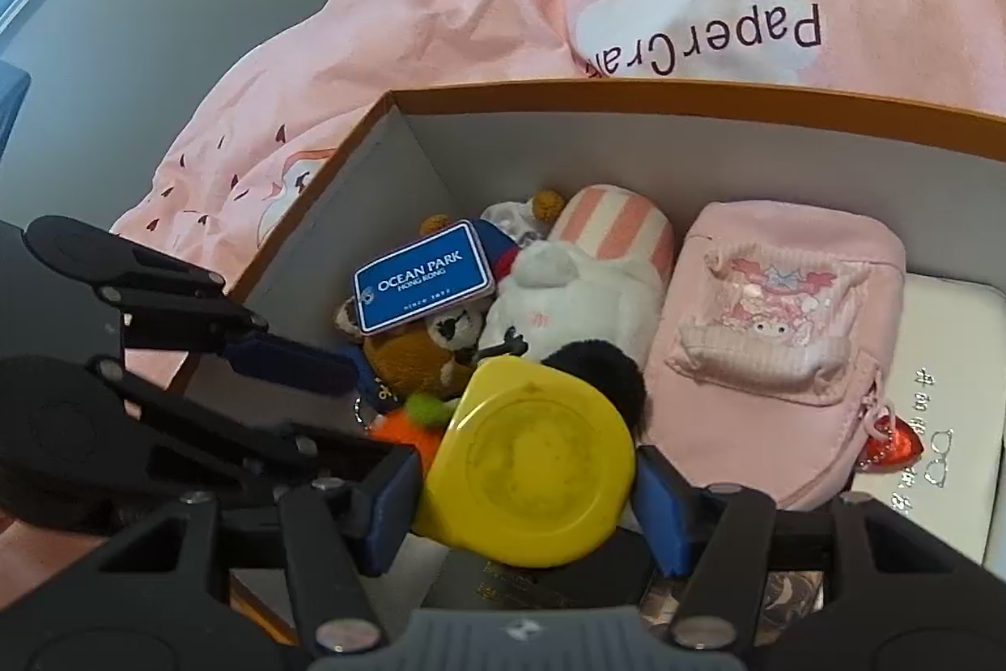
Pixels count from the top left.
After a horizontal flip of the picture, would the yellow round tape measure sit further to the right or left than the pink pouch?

right

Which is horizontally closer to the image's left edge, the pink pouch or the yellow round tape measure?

the yellow round tape measure

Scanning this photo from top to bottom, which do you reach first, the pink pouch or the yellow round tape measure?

the pink pouch

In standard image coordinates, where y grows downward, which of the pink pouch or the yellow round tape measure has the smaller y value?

the pink pouch

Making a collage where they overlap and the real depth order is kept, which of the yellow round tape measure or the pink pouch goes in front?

the yellow round tape measure

